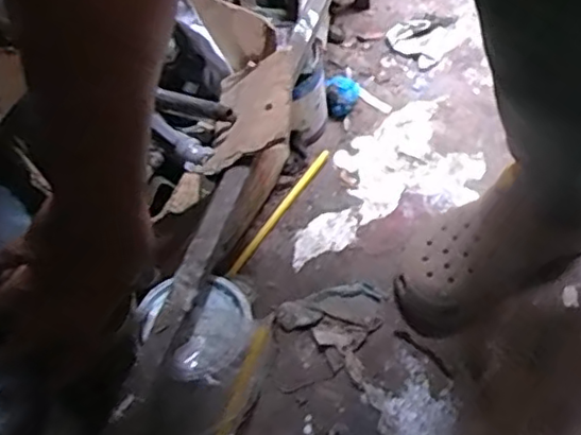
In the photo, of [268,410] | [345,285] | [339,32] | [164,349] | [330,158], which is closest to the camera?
[164,349]

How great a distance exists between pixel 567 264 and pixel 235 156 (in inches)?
15.67

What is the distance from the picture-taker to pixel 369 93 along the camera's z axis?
0.916 metres

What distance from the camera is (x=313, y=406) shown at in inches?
25.80

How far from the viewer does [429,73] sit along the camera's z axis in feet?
3.093

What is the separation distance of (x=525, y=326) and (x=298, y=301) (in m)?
0.242

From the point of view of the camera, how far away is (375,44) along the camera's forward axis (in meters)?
0.998

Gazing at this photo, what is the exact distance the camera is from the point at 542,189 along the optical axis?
2.050ft

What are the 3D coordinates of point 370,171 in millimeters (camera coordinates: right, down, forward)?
(103, -60, 845)

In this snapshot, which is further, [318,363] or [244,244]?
[244,244]

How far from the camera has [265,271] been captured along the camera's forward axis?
754 millimetres

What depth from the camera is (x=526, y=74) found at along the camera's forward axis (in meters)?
0.543

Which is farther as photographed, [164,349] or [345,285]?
[345,285]

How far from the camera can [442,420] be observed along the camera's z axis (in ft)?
2.078

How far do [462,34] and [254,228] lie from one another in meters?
0.466

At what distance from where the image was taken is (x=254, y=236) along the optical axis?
0.780 m

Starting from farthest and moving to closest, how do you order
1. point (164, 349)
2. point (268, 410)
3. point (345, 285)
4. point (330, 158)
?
point (330, 158) > point (345, 285) > point (268, 410) > point (164, 349)

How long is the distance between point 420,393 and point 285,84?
0.337 m

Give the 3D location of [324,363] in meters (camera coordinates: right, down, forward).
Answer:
(0.035, 0.152, 0.682)

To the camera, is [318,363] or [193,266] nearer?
[193,266]

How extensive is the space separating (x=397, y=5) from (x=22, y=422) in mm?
807

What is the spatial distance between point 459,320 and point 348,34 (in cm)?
50.9

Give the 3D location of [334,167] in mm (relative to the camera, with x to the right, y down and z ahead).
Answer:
(56, -65, 850)
